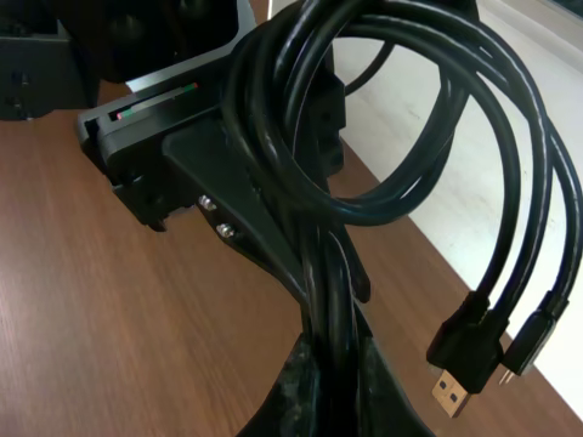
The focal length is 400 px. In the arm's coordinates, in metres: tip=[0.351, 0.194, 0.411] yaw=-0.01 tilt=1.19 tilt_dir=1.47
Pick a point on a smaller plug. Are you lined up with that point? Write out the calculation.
Smaller plug: pixel (522, 356)
Going straight down, the gripper lands: below the image
Error right in the image ≈ 0.066 m
Error up in the image ≈ 0.017 m
Image right, in the arm's axes = (cos(yaw), sin(yaw)) = (cos(-0.01), sin(-0.01)) = (1.000, -0.010)
Image up, in the arm's axes = (-sin(yaw), cos(yaw)) = (0.010, 1.000)
Move = error right · image right + error up · image up = 0.066 · (1.000, -0.010) + 0.017 · (0.010, 1.000) = (0.066, 0.016) m
New position = tip + move = (0.351, 0.194) + (0.066, 0.016) = (0.417, 0.210) m
Distance to move = √(0.066² + 0.016²) = 0.068 m
Lined up (within 0.02 m)? 0.068 ≥ 0.02, so no
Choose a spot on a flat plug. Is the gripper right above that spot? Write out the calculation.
Flat plug: pixel (454, 391)
Going straight down, the gripper lands: below the image
Error right in the image ≈ 0.054 m
Error up in the image ≈ 0.014 m
Image right, in the arm's axes = (cos(yaw), sin(yaw)) = (cos(-0.01), sin(-0.01)) = (1.000, -0.010)
Image up, in the arm's axes = (-sin(yaw), cos(yaw)) = (0.010, 1.000)
Move = error right · image right + error up · image up = 0.054 · (1.000, -0.010) + 0.014 · (0.010, 1.000) = (0.054, 0.013) m
New position = tip + move = (0.351, 0.194) + (0.054, 0.013) = (0.405, 0.207) m
Distance to move = √(0.054² + 0.013²) = 0.056 m
Lined up (within 0.02 m)? 0.056 ≥ 0.02, so no
